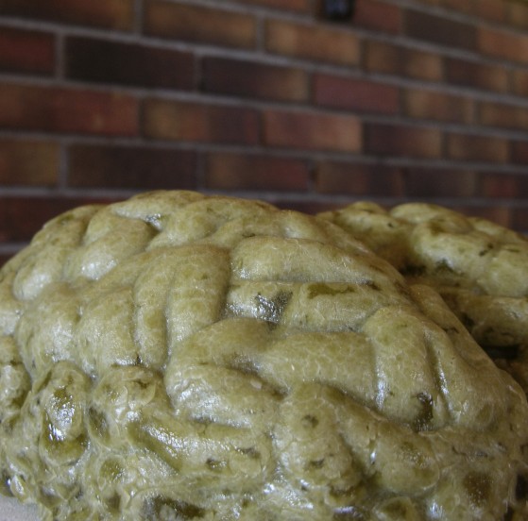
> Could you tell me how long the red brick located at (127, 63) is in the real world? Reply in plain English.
Taking its longest dimension, the red brick located at (127, 63) measures about 0.6 feet.
